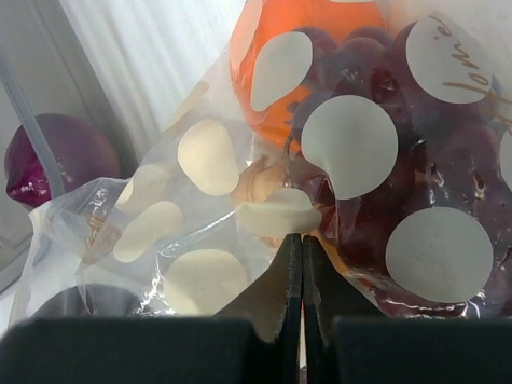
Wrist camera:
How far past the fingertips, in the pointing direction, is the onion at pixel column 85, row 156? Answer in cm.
10.8 centimeters

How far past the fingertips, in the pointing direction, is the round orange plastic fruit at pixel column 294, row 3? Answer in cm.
5.4 centimeters

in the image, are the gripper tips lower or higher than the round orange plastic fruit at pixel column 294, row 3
lower

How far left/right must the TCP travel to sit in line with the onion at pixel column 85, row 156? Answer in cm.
13.9 centimeters left

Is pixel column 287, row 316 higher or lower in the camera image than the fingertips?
lower

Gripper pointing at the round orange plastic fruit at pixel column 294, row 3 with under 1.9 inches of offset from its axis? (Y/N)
N

